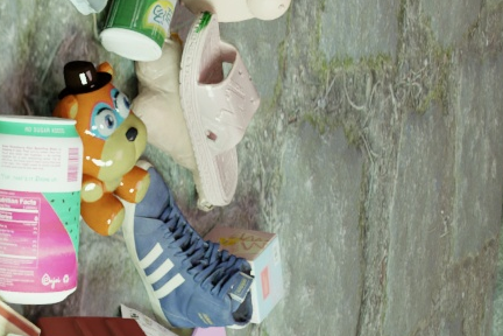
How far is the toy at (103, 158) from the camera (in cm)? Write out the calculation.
Opposite edges: (72, 61), (118, 230)
Real span across the line of sight: about 17.6 cm
Apparent span = sqrt((118 - 72)^2 + (230 - 61)^2) = 175 px
Focal length: about 1070 px
Depth = focal length * real span / apparent span = 1070 * 17.6 / 175 = 107.6 cm
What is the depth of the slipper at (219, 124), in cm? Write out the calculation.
Opposite edges: (198, 15), (229, 203)
Real span across the line of sight: about 21.3 cm
Apparent span = sqrt((229 - 198)^2 + (203 - 15)^2) = 191 px
Depth = focal length * real span / apparent span = 1070 * 21.3 / 191 = 119.3 cm
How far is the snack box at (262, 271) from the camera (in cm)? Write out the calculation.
Opposite edges: (216, 226), (264, 319)
Real span across the line of sight: about 13.4 cm
Apparent span = sqrt((264 - 216)^2 + (319 - 226)^2) = 105 px
Depth = focal length * real span / apparent span = 1070 * 13.4 / 105 = 136.6 cm
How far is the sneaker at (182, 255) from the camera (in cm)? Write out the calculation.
Opposite edges: (122, 202), (244, 326)
Real span across the line of sight: about 20.2 cm
Apparent span = sqrt((244 - 122)^2 + (326 - 202)^2) = 174 px
Depth = focal length * real span / apparent span = 1070 * 20.2 / 174 = 124.2 cm
